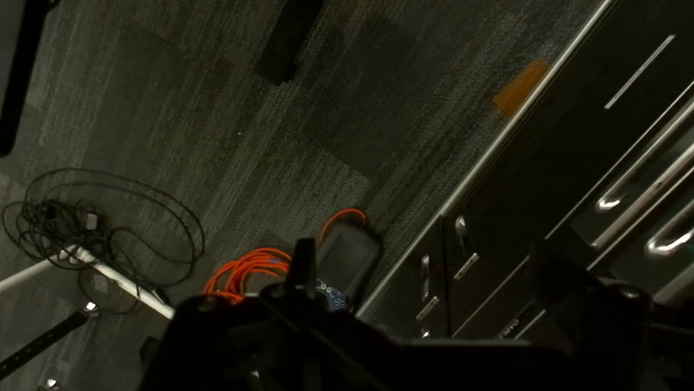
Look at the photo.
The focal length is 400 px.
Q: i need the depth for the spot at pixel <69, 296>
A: Around 56.0 in.
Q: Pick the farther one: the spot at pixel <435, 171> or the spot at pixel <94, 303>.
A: The spot at pixel <94, 303>.
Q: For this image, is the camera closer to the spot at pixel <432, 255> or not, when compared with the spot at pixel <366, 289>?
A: Yes.
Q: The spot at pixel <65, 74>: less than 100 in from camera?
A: Yes.
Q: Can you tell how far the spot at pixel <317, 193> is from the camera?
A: Around 43.0 in.
